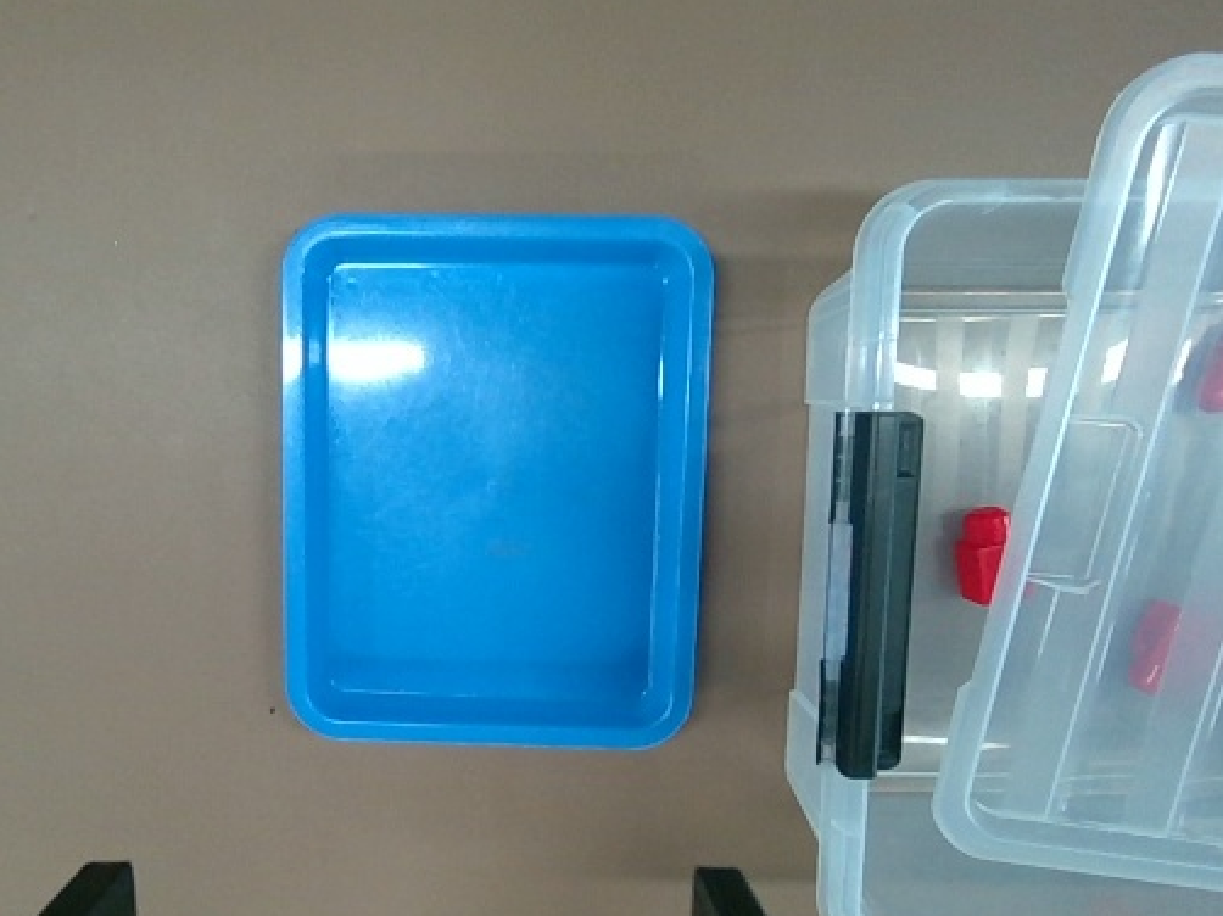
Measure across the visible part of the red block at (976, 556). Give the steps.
Actual size ~ 5.8 cm
Opposite edges: (967, 597), (988, 507)
Size in the image = sqrt((988 - 967)**2 + (597 - 507)**2) = 92 px
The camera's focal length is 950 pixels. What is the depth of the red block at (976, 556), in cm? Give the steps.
Depth = focal length * actual size / size in the image = 950 * 5.8 / 92 = 59.9 cm
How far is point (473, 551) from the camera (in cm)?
63.2
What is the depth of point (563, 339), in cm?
61.0
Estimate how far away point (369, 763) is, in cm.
65.7
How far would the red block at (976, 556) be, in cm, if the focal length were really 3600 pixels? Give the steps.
Depth = focal length * actual size / size in the image = 3600 * 5.8 / 92 = 227.0 cm
